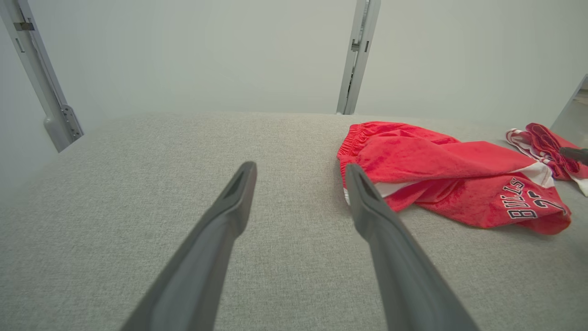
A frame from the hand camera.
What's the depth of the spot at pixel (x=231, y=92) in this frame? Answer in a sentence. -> The distance between the camera and the spot at pixel (x=231, y=92) comes out to 0.805 meters.
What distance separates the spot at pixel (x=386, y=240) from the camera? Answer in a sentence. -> The camera sees the spot at pixel (x=386, y=240) at a depth of 0.069 meters.
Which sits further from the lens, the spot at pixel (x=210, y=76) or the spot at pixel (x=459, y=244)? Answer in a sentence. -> Of the two, the spot at pixel (x=459, y=244) and the spot at pixel (x=210, y=76), the farther is the spot at pixel (x=210, y=76).
